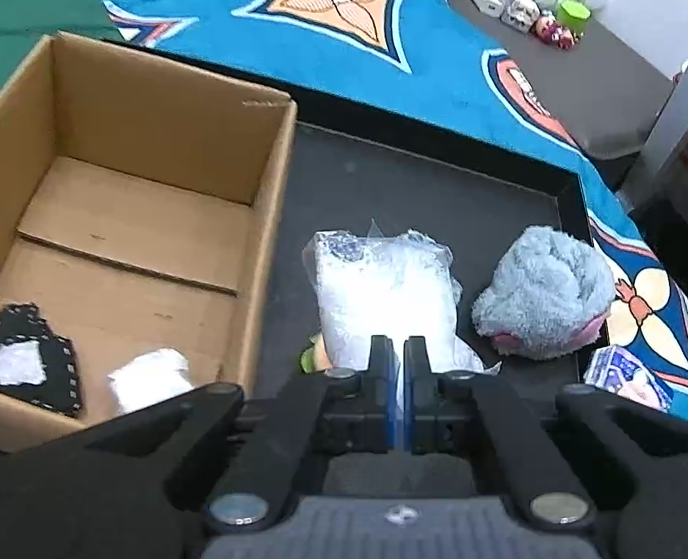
the black-edged pouch at <28, 364> depth from viewpoint (centimetres) ... 23
range to the spot at pixel <69, 43> (centimetres) ... 26
estimated depth of the spot at pixel <136, 72> (centimetres) ... 27
measured depth of the spot at pixel <540, 8> (centimetres) ... 73
the spot at pixel <37, 361> distance from lens (centimetres) ... 23
point-to-point distance the spot at pixel <69, 43>–the black-edged pouch at <28, 364> (centimetres) ... 17
